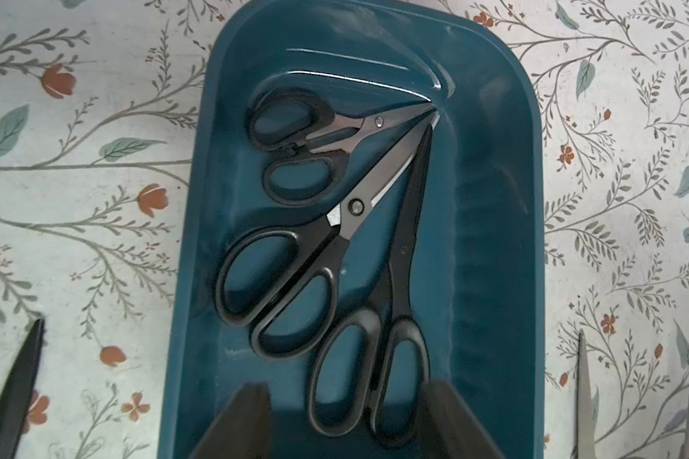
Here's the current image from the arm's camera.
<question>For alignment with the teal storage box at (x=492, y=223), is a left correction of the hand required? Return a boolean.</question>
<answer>False</answer>
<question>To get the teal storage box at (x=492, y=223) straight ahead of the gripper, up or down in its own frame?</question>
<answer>Down.</answer>
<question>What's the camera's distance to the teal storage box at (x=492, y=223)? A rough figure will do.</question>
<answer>0.23 m.</answer>
